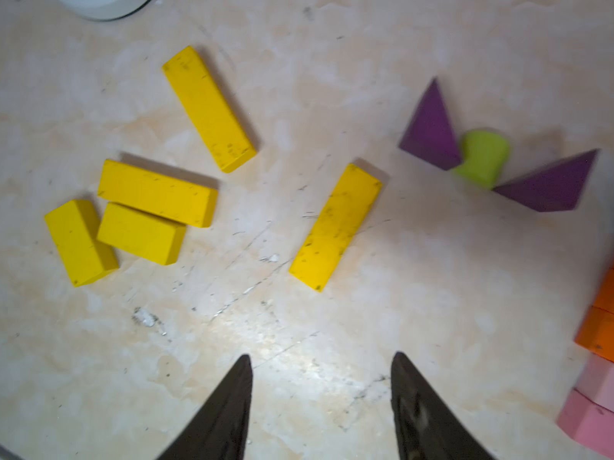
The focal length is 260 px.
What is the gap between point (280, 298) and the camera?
212mm

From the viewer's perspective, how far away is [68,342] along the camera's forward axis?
227 millimetres

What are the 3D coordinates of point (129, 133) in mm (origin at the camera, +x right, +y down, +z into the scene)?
(-152, -77, 225)

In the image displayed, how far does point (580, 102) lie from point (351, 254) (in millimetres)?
210

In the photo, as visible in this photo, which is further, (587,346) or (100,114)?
(100,114)

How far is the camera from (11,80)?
233mm

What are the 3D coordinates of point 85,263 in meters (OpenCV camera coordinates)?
(-0.177, 0.025, 0.212)

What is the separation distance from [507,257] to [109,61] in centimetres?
36.3

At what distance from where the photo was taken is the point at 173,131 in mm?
222

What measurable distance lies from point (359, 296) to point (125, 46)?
0.921 feet

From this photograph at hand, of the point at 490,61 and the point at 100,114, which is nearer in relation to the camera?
the point at 490,61

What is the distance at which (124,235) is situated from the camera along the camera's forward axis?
0.686ft

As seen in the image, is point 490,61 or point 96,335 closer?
point 490,61

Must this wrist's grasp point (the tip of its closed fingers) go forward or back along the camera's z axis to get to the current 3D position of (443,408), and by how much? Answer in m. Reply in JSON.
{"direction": "back", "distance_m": 0.026}

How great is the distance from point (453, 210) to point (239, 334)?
195mm

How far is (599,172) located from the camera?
0.629ft

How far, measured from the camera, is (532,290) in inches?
7.66

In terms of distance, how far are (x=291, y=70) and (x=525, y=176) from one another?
0.636ft

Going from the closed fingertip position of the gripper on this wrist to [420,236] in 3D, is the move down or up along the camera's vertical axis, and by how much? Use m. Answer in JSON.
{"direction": "up", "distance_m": 0.045}

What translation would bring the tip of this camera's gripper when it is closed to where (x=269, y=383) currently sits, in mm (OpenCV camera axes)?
(-33, 67, 117)

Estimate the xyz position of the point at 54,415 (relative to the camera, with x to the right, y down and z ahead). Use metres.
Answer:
(-0.215, 0.147, 0.227)

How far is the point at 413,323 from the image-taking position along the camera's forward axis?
0.20 meters

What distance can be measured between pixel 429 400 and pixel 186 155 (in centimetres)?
22.7

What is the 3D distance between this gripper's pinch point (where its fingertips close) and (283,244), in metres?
0.13

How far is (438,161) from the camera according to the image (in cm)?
19.1
